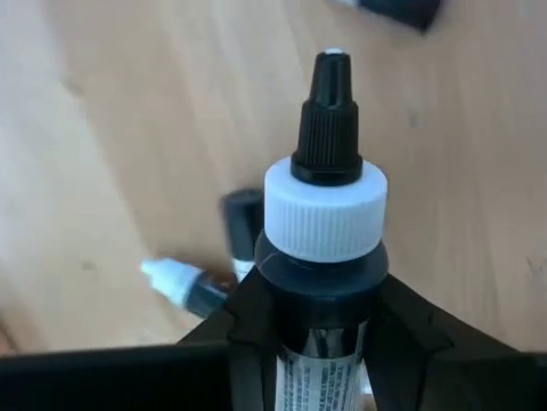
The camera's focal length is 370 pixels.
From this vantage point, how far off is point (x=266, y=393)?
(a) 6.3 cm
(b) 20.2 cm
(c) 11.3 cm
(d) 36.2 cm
(a)
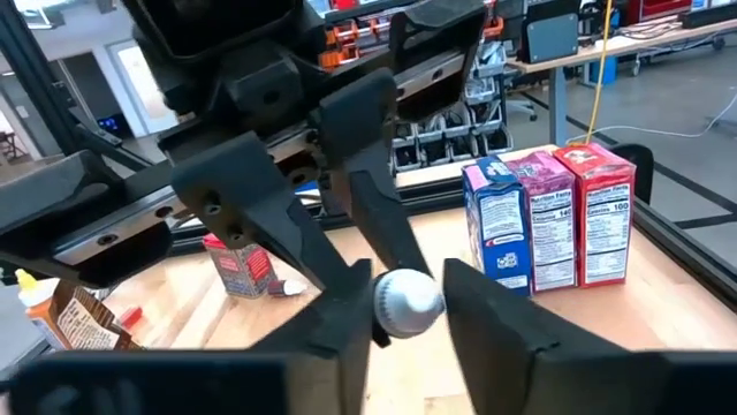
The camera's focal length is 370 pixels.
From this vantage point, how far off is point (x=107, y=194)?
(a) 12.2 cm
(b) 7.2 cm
(a)
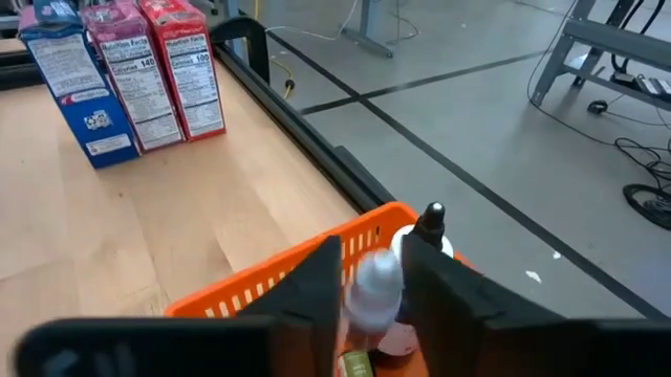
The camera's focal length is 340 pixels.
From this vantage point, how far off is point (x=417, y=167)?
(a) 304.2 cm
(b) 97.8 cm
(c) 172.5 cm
(c)
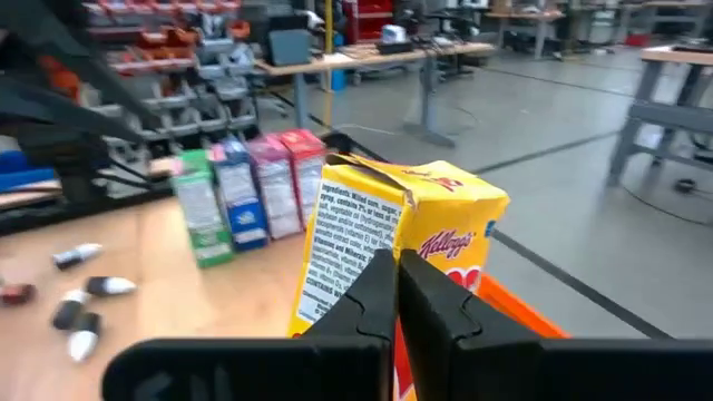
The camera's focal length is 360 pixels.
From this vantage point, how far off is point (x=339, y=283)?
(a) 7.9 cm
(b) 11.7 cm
(b)
